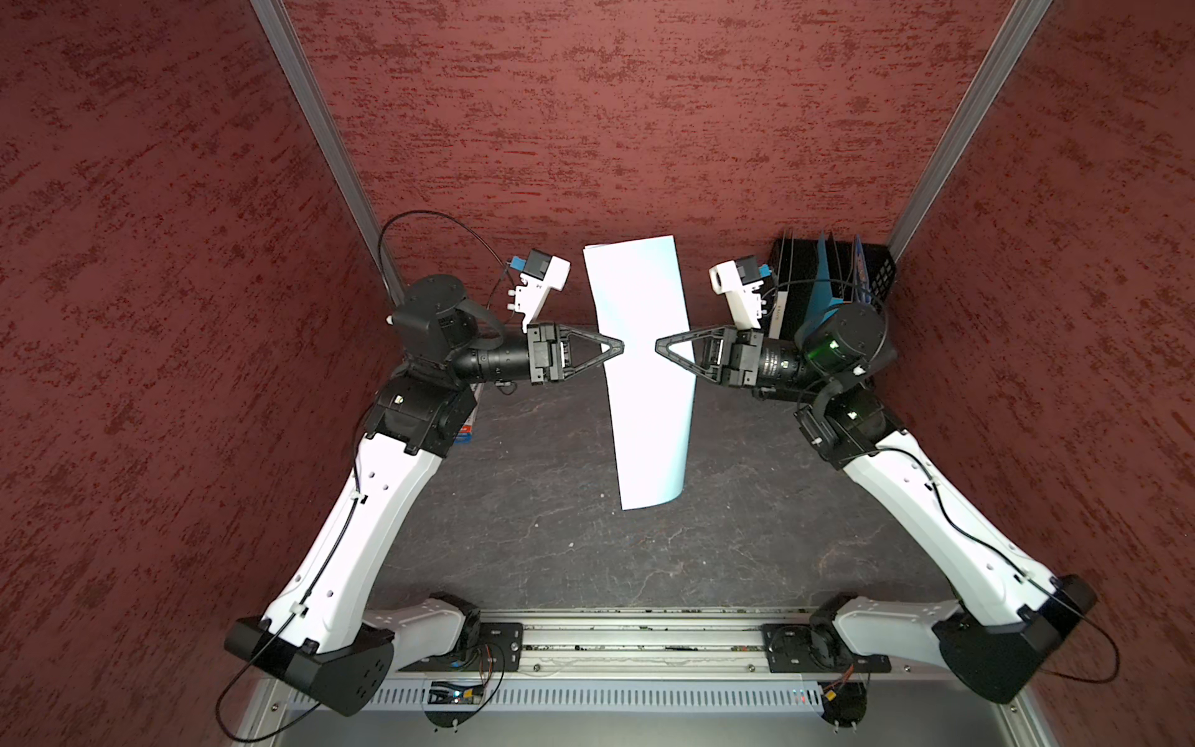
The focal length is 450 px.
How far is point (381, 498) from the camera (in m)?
0.407
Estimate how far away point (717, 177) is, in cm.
93.4
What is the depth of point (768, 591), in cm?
81.5
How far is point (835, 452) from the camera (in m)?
0.490
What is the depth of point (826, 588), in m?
0.818
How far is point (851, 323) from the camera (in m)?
0.440
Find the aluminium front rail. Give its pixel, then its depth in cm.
(569, 662), 74.4 cm
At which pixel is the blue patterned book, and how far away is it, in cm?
(861, 278), 91.1 cm
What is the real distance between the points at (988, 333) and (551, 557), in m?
0.895
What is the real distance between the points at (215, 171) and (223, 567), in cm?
56.6
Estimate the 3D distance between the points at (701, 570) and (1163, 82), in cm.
93.3
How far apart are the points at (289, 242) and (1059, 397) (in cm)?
126.7
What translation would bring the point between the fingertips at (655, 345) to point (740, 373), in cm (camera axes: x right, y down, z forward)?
8.6, 3.1, -3.8
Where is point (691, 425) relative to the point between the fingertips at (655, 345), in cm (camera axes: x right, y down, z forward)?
4.5, 9.2, 1.9
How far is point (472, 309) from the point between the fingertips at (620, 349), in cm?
17.2
